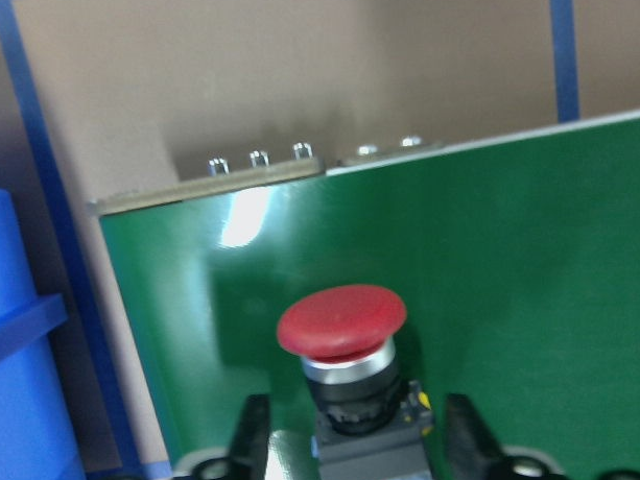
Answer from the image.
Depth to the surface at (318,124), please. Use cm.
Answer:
About 22.0 centimetres
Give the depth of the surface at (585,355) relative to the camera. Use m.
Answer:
About 0.169 metres
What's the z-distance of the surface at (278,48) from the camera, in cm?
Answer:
About 21.4 centimetres
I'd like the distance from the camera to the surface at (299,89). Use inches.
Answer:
About 8.5 inches
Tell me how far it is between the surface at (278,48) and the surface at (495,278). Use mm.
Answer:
About 135 millimetres
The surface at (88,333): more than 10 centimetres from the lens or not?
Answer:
Yes
